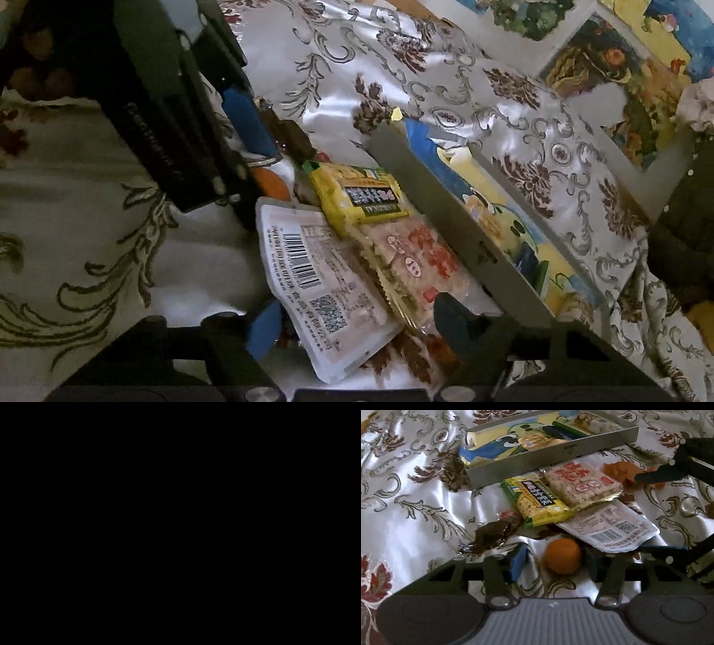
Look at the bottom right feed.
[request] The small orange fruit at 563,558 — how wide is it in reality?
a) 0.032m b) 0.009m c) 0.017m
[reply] a)
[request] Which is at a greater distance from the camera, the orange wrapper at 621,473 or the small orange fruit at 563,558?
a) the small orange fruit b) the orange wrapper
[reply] b)
